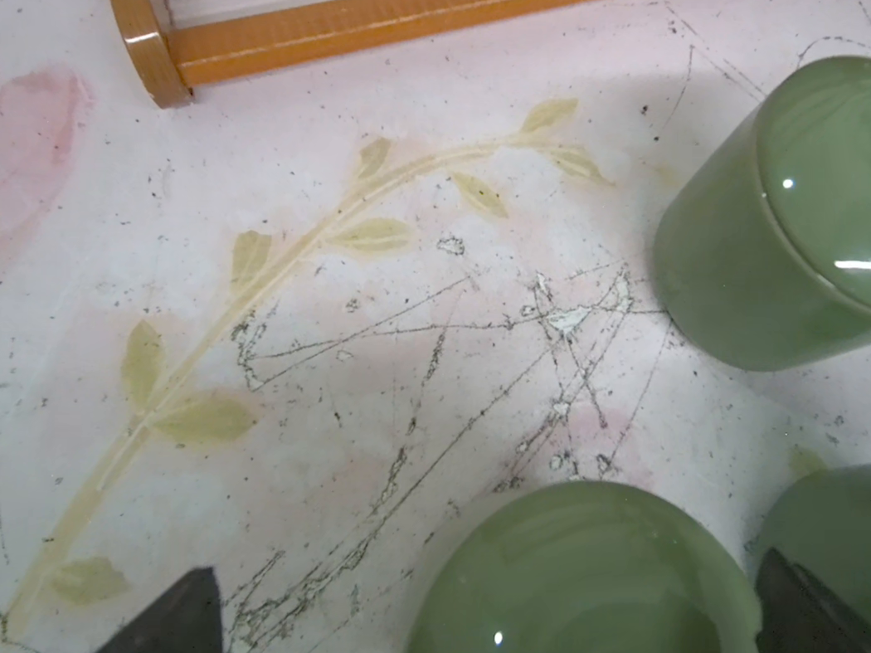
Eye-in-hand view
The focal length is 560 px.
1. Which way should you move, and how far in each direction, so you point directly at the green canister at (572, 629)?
Correction is 0.5 inches to the right and 0.2 inches down.
